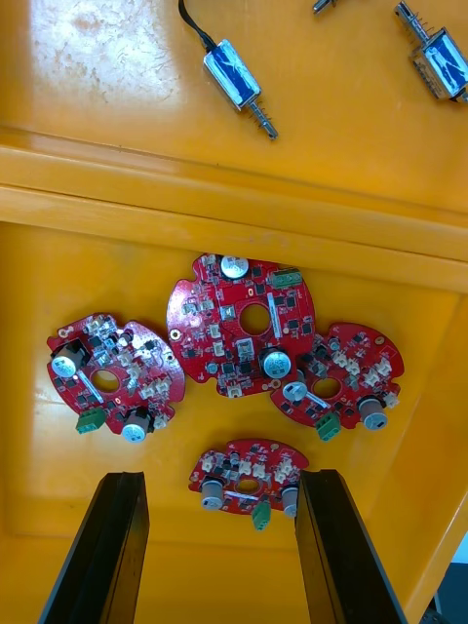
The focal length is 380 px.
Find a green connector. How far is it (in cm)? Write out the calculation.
Position in the image: (331, 425)
Edge pixels: (318, 434), (338, 419)
Size in pixels = √((338 - 318)² + (434 - 419)²) = 25 px
Physical size ≈ 1.8 cm
Distance from the camera = focal length × physical size / size in pixels = 380 × 1.8 / 25 = 27.4 cm
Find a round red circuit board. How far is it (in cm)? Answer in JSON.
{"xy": [358, 361], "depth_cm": 25.4}
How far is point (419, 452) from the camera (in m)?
0.279
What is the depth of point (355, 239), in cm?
17.2
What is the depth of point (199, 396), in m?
0.272
